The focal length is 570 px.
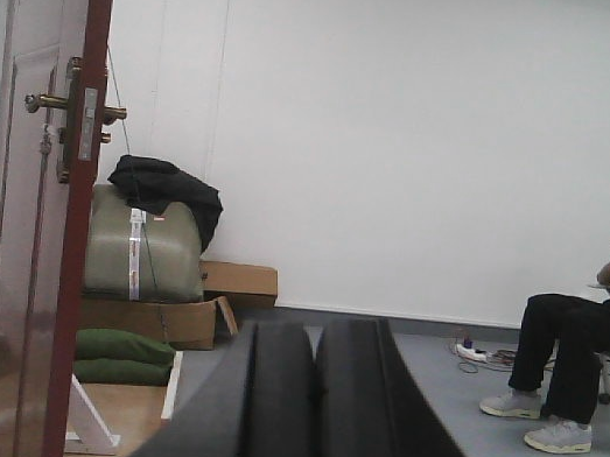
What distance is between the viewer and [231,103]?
341.9cm

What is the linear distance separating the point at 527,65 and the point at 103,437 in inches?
125.78

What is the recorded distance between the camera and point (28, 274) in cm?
124.2

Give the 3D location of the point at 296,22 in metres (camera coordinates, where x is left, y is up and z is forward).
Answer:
(0.048, 1.226, 3.407)

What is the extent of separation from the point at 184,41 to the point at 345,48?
0.95 meters

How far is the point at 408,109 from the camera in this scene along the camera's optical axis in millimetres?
3569

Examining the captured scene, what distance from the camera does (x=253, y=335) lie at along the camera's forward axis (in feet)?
0.35

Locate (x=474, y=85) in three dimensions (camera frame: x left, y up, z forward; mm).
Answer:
(-1067, 903, 3609)

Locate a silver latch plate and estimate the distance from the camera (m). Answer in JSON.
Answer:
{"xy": [89, 124], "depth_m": 0.995}

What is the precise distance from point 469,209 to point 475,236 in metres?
0.18

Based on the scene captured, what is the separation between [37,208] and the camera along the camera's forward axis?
3.961 feet

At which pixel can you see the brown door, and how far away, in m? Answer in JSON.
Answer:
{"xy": [33, 309], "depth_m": 1.190}

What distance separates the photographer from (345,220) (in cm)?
361.4

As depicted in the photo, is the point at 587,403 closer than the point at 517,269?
Yes

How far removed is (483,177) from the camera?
3702 mm

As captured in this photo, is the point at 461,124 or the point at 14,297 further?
the point at 461,124

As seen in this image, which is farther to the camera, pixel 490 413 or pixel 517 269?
pixel 517 269

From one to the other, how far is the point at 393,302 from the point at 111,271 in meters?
1.78

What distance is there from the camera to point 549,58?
365.4 cm
